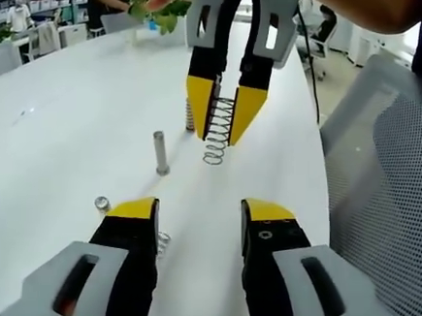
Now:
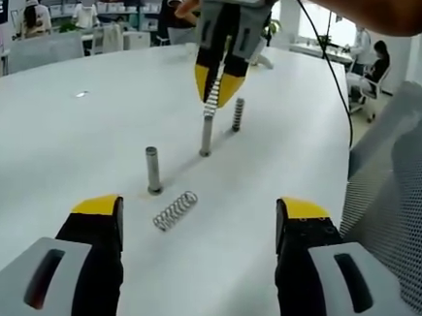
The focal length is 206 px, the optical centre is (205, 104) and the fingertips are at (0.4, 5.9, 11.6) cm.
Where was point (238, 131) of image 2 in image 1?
[193, 132]
